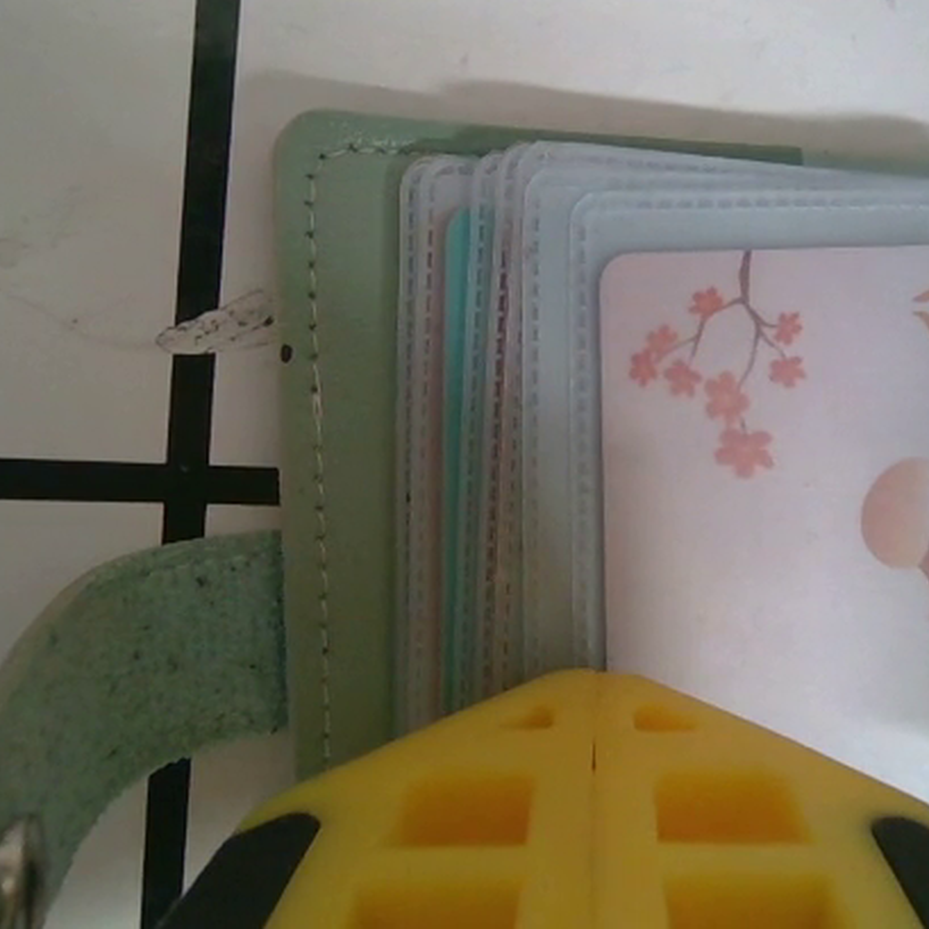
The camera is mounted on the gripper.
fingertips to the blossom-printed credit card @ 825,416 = right: 2 cm, up: 3 cm, forward: 2 cm
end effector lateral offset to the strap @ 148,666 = left: 4 cm
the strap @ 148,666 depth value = 9 cm
